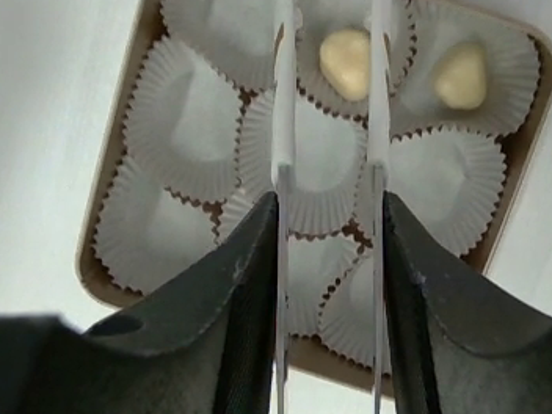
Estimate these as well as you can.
Seen from the camera, to align the gripper with the white crinkled paper cup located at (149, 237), should I move the white crinkled paper cup left or right? right
Suppose the white crinkled paper cup stays put and the gripper edges left from the camera's view. Does the gap between them shrink? yes
